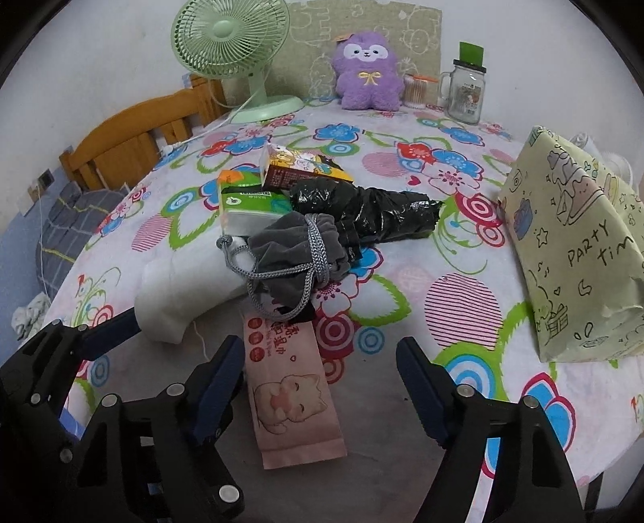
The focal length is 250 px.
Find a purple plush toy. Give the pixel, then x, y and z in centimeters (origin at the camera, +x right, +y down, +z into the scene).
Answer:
(368, 72), at (9.4, -39.7, 35.8)

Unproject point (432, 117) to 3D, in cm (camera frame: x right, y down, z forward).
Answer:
(22.6, -31.8, 38.7)

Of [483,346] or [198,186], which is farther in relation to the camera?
[198,186]

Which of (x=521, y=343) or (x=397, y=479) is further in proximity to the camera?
(x=521, y=343)

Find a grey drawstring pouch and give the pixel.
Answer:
[294, 257]

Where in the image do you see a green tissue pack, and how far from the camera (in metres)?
(246, 205), 0.158 metres

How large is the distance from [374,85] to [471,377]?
500mm

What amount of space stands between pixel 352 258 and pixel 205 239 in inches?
4.16

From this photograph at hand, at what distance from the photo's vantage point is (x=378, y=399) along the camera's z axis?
0.114 metres

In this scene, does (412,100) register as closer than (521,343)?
No

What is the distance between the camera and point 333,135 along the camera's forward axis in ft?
1.057

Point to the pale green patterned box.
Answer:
(580, 249)

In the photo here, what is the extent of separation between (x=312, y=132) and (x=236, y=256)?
0.285 m

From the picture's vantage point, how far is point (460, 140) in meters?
0.312

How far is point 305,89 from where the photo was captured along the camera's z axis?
0.502 meters

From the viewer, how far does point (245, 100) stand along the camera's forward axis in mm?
532

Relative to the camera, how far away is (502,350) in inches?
4.65

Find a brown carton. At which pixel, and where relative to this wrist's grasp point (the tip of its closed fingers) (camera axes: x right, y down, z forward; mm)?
(302, 169), offset (-15, -118, 49)

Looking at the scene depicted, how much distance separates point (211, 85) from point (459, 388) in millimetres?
734

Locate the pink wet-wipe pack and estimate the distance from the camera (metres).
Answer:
[294, 386], 0.112 metres

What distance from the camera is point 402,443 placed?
98 millimetres

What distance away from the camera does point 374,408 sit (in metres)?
0.111

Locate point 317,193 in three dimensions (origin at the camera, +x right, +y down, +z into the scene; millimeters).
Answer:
(-2, -52, 151)
